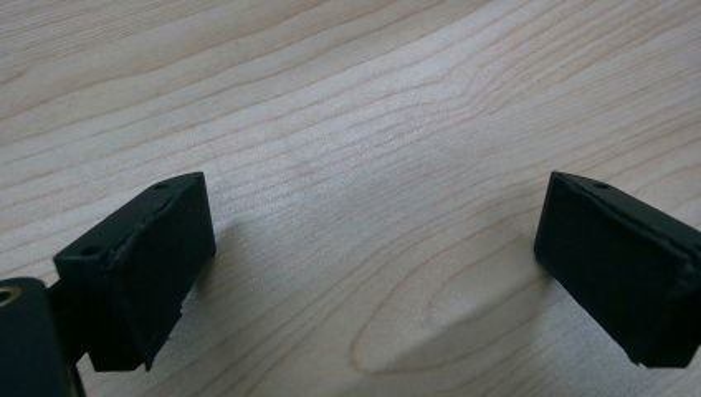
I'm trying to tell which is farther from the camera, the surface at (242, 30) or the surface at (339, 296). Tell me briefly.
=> It would be the surface at (242, 30).
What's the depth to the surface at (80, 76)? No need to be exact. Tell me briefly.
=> About 12cm.
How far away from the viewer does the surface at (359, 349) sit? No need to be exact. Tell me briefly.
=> Roughly 9cm from the viewpoint.
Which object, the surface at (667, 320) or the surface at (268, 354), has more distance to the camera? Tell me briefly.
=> The surface at (268, 354) is farther.
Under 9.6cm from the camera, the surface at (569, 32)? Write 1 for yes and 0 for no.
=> 0
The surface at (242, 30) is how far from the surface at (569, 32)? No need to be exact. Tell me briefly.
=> Best guess: 12cm.
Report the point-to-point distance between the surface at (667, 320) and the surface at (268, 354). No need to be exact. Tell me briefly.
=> roughly 8cm
